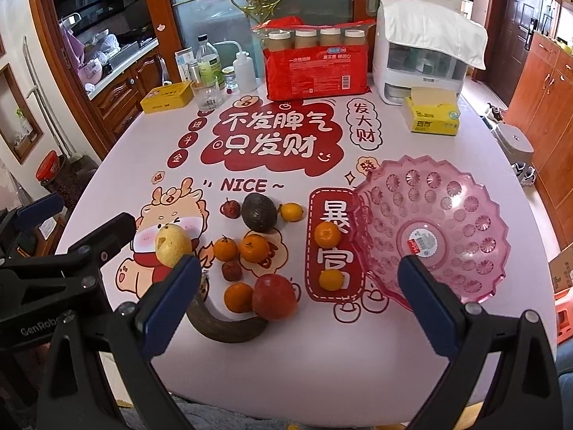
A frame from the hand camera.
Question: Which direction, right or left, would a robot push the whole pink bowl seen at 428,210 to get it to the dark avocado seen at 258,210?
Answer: Left

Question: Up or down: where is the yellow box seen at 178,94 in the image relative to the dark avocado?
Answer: Up

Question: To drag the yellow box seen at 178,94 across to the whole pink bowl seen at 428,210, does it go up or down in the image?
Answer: Down

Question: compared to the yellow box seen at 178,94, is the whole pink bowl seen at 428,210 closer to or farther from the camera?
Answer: Closer

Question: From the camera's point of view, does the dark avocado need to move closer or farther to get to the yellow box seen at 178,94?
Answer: Farther

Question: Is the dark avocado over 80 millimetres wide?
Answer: No

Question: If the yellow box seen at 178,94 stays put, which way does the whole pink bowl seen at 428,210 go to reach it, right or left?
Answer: Left

